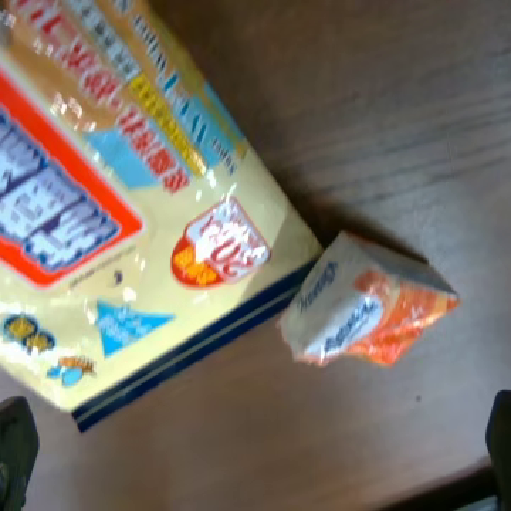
How far sideways must you move the gripper to be aligned with the packet located at (47, 199)? Round it. Answer in a sentence.
The lateral offset of the packet located at (47, 199) from the gripper fingertips is 0.06 meters left.
I want to point straight at the packet located at (47, 199). In my camera view, up or down? Answer in a sentence.
Aiming the end effector at the packet located at (47, 199) requires, in the camera image, a move up.
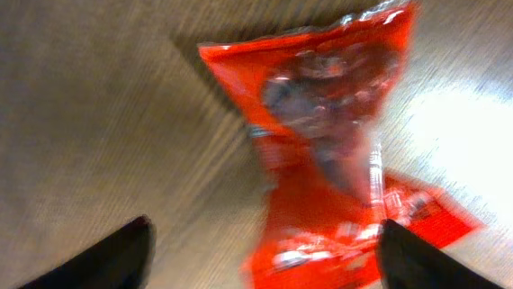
How far sideways must you move the gripper to be aligned with the red snack bag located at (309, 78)? Round it. Answer in a sentence.
The lateral offset of the red snack bag from the gripper fingertips is 0.02 meters right.
I want to point straight at the red snack bag. In my camera view, up or down? Answer in a sentence.
Aiming the end effector at the red snack bag requires, in the camera image, a move up.
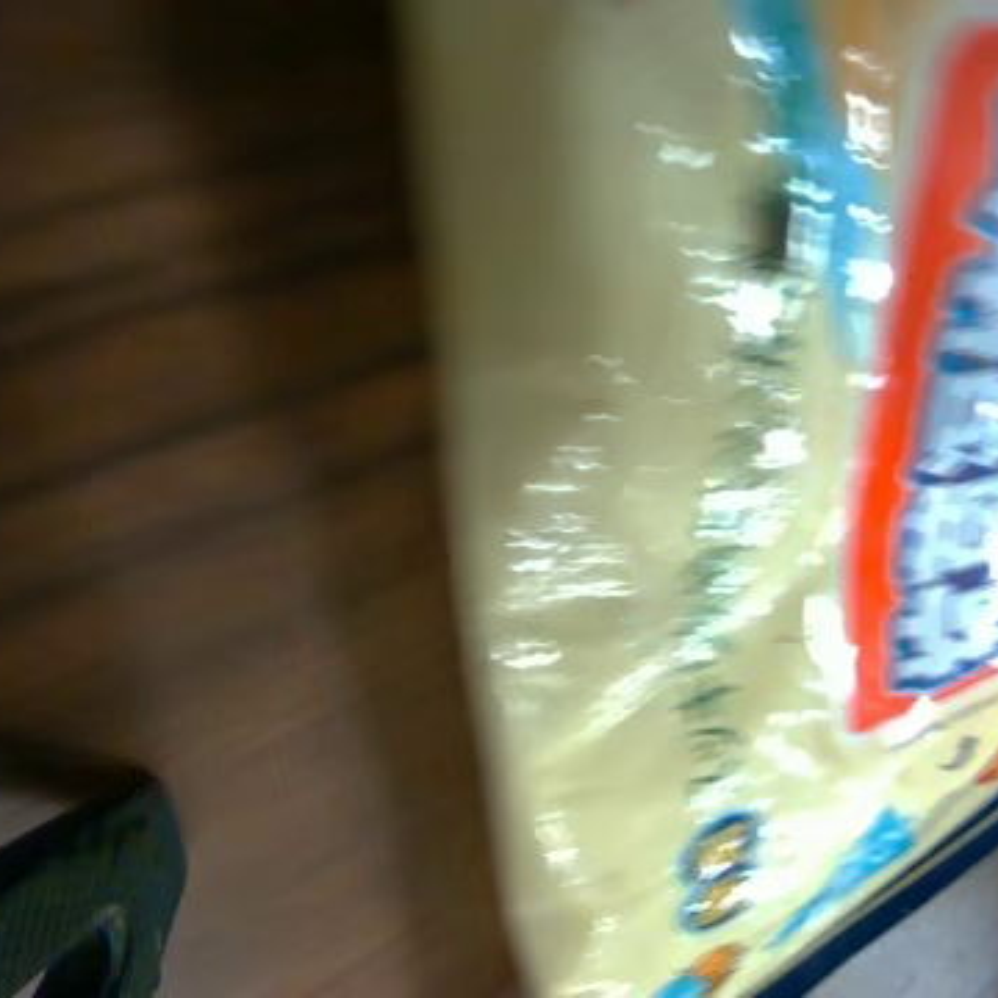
How far sideways must you move the gripper to be aligned with the packet? Round it. Answer in a sentence.
The lateral offset of the packet from the gripper fingertips is 0.03 meters right.
I want to point straight at the packet. In my camera view, up or down? Answer in a sentence.
Aiming the end effector at the packet requires, in the camera image, a move up.
